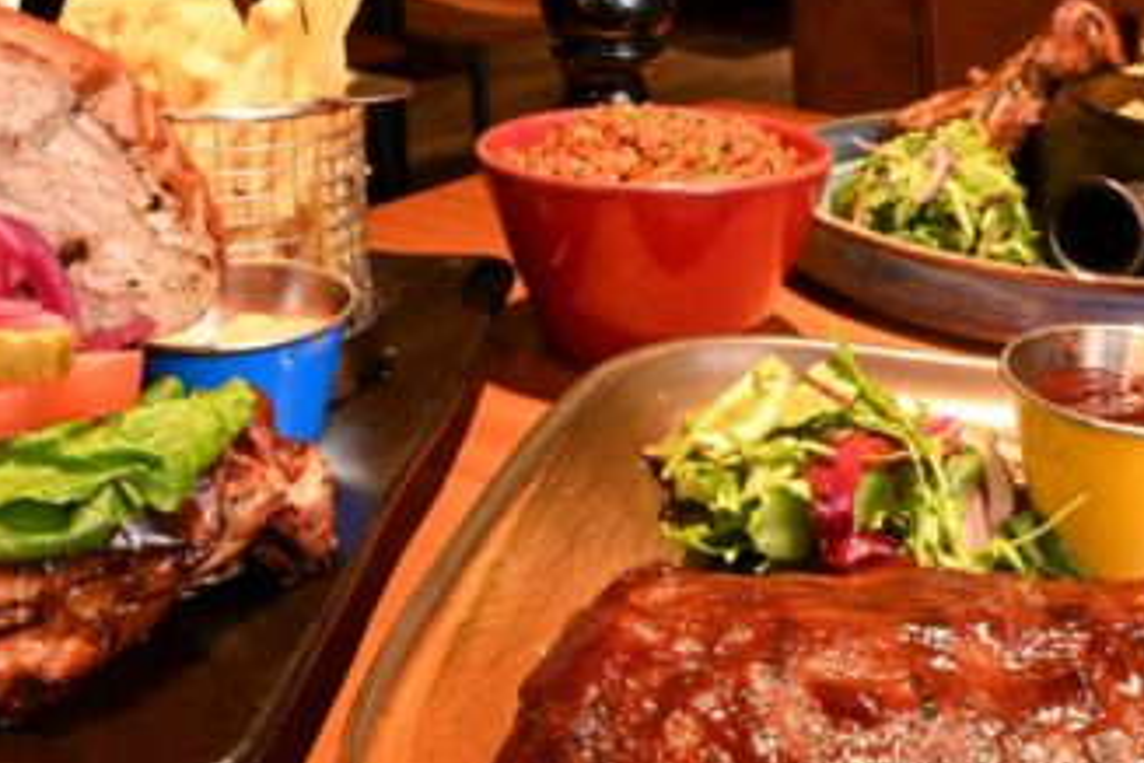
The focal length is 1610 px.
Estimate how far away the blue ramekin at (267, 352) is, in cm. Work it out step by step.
Edges: (147, 347), (328, 419)
Physical size ≈ 5.9 cm
Size in the image = sqrt((328 - 147)^2 + (419 - 347)^2) = 195 px
Distance = focal length * physical size / size in the image = 1610 * 5.9 / 195 = 48.7 cm
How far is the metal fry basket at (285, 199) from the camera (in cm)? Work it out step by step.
Edges: (360, 100), (360, 330)
Physical size ≈ 7.9 cm
Size in the image = 330 - 100 = 230 px
Distance = focal length * physical size / size in the image = 1610 * 7.9 / 230 = 55.3 cm
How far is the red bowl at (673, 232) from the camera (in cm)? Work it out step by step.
Edges: (479, 166), (828, 166)
Physical size ≈ 12.1 cm
Size in the image = 828 - 479 = 349 px
Distance = focal length * physical size / size in the image = 1610 * 12.1 / 349 = 55.8 cm
